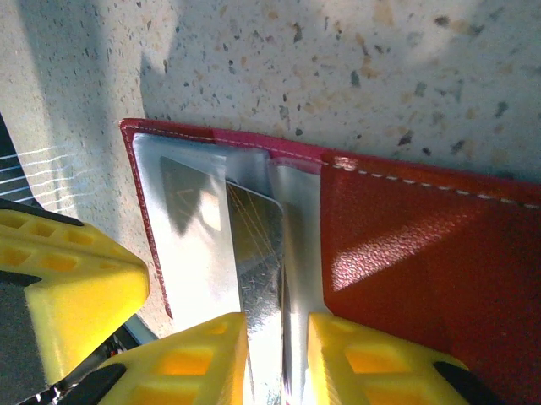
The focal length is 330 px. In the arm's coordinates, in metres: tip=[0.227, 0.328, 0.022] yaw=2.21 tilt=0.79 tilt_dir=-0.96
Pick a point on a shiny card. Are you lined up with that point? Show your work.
Shiny card: pixel (254, 245)
Where the gripper would land, going straight down: (282, 323)
Gap right in the image ≈ -0.010 m
Gap up in the image ≈ 0.022 m
Image right, in the arm's axes = (cos(yaw), sin(yaw)) = (cos(2.21), sin(2.21)) = (-0.597, 0.803)
Image up, in the arm's axes = (-sin(yaw), cos(yaw)) = (-0.803, -0.597)
Move = gap right · image right + gap up · image up = -0.010 · (-0.597, 0.803) + 0.022 · (-0.803, -0.597) = (-0.012, -0.021) m
Target = tip + move = (0.227, 0.328) + (-0.012, -0.021) = (0.215, 0.307) m
Length of the move = √((-0.012)² + (-0.021)²) = 0.024 m
Lined up (within 0.02 m)? 0.024 ≥ 0.02, so no
